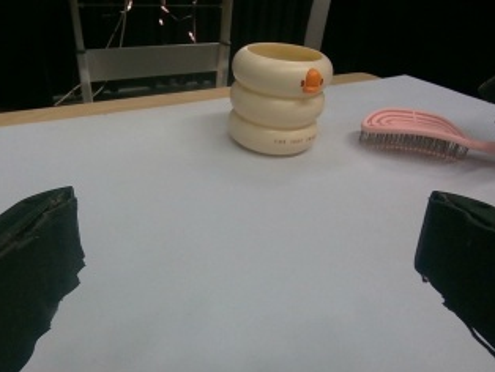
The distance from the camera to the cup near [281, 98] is 33.3 centimeters.
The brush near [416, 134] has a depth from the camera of 37.8 centimeters.
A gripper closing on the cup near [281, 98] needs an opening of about 9.6 centimeters.
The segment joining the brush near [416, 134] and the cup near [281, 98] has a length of 16.8 centimeters.
